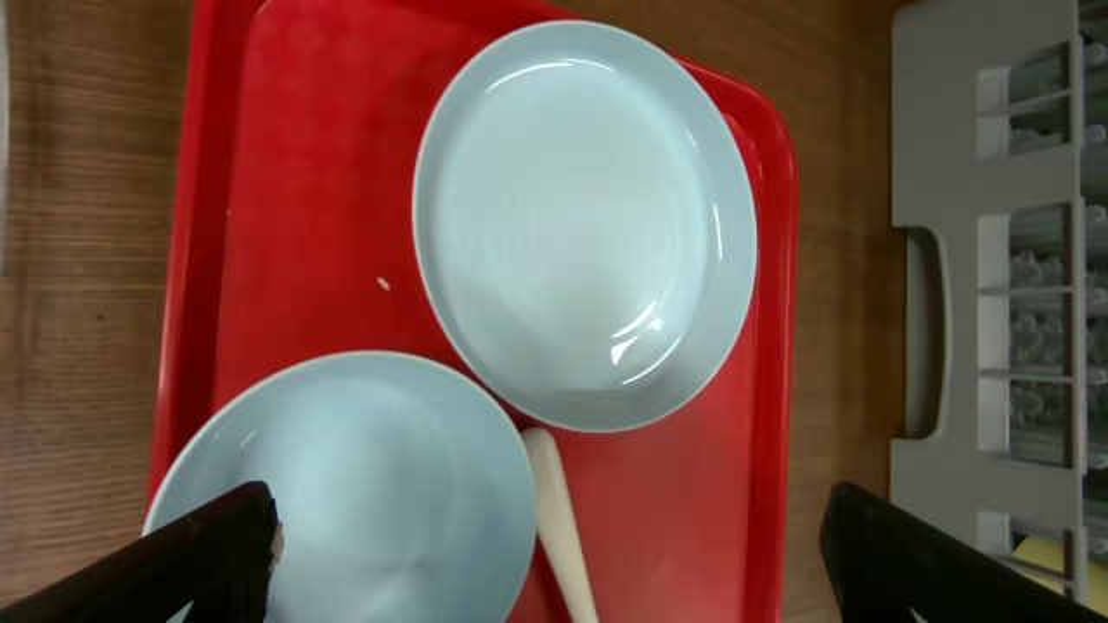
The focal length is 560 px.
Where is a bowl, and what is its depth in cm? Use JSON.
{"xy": [374, 438], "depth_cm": 22.2}
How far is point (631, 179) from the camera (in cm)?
28.9
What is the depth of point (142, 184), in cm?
19.2
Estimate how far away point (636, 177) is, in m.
0.290
